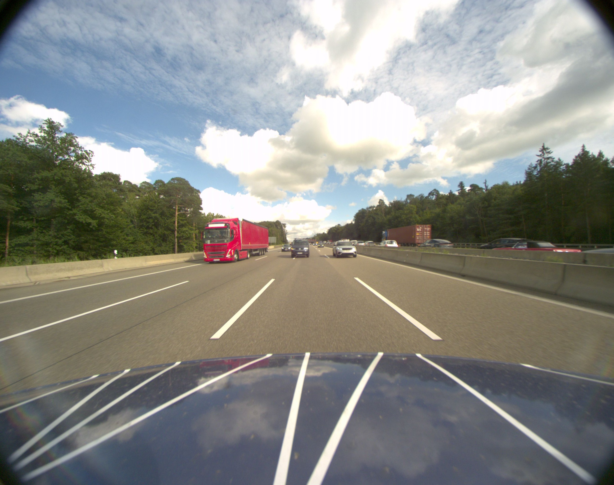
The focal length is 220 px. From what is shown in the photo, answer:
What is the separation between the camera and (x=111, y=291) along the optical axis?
8411 mm

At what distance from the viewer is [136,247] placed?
50.3 meters

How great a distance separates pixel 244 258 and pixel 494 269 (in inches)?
744

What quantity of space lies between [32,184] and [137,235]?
2026 centimetres

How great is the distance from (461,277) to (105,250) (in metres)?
52.3

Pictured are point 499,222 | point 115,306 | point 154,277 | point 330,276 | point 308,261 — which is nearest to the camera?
point 115,306

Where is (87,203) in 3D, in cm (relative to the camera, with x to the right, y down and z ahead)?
(-3273, -607, 3193)

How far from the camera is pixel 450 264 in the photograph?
9.92 m

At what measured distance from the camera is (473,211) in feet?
198

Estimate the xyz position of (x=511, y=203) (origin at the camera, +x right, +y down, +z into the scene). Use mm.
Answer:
(48882, -9884, 51887)

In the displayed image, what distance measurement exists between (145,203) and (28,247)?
78.3 feet

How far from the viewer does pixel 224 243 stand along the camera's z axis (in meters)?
17.9

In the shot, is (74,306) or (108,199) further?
(108,199)

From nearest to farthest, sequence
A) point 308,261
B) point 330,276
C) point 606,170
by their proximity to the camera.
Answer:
point 330,276 < point 308,261 < point 606,170

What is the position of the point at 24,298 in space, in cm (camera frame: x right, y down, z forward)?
(-993, 188, 753)

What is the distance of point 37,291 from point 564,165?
248ft

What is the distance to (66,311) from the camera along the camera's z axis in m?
5.89

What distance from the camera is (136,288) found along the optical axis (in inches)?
349

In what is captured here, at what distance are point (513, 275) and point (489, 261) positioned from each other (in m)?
1.03

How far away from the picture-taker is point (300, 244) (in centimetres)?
2488

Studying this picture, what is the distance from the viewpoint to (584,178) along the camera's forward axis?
38.9 meters

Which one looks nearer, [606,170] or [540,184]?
[606,170]
